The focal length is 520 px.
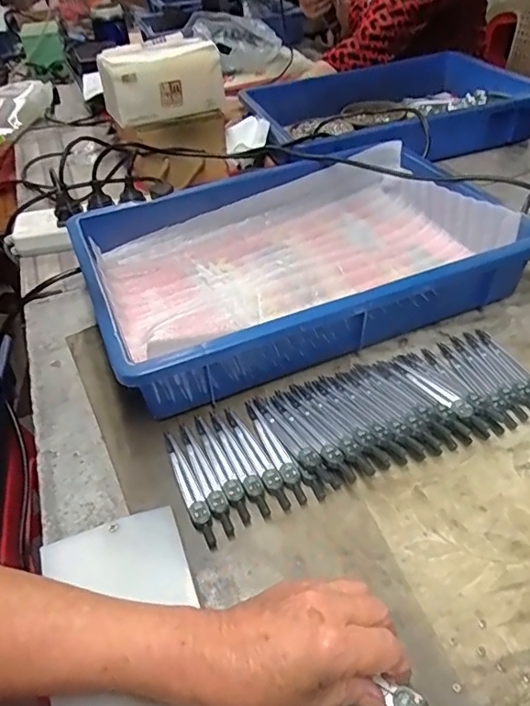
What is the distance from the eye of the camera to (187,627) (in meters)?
0.273

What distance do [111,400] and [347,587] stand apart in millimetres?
272

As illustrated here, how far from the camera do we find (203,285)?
0.592 m

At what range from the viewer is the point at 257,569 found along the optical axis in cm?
35.5

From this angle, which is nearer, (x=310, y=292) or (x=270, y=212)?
(x=310, y=292)

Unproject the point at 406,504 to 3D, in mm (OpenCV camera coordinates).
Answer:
(105, 112, 388)

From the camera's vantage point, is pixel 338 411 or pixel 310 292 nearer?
pixel 338 411

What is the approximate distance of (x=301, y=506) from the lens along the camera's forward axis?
0.389 metres

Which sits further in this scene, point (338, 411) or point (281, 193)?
point (281, 193)

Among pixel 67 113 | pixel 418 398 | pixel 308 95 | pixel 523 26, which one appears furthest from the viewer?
pixel 523 26

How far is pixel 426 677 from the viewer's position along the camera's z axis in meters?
0.304

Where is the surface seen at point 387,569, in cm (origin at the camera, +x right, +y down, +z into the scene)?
(8.2, 14.6, 35.3)

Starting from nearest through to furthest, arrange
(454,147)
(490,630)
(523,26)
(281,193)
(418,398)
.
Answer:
(490,630)
(418,398)
(281,193)
(454,147)
(523,26)

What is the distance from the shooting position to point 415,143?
721 millimetres

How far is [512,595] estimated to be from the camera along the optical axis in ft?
1.103

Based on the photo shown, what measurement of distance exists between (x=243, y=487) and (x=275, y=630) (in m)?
0.134

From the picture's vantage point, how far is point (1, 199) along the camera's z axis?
38.06 inches

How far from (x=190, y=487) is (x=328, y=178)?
433 mm

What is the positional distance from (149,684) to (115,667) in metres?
0.019

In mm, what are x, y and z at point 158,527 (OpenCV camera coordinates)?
(-76, 125, 374)

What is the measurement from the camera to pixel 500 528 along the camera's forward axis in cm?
36.9

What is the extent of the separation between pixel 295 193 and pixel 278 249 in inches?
3.27

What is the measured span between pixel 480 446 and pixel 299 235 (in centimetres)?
34.0
